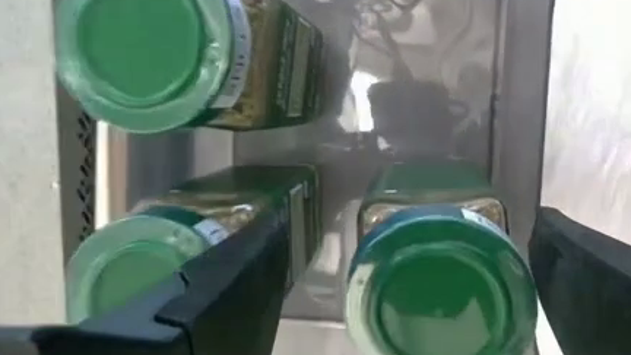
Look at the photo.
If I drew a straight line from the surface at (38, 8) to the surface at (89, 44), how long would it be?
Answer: Somewhere around 6.4 inches.
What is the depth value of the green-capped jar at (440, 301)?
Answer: I'd say 3.9 inches.
